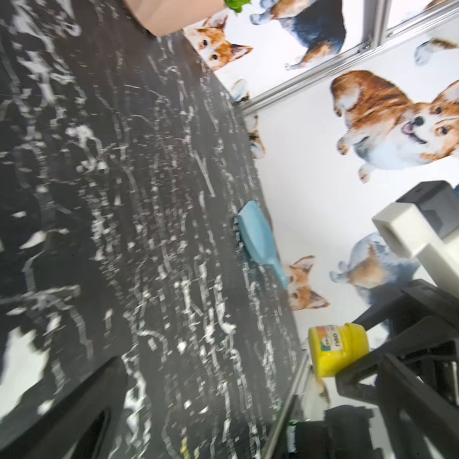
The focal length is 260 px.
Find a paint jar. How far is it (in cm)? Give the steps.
Pixel: (338, 345)
Endpoints: (310, 353), (368, 344)
Apparent size = sqrt((368 - 310)^2 + (353 - 344)^2) = 59 px
Physical size: about 4.2 cm
Distance = focal length * physical size / apparent size = 260 * 4.2 / 59 = 18.5 cm
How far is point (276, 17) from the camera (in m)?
0.576
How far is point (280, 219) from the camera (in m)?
0.795
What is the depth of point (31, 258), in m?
0.168
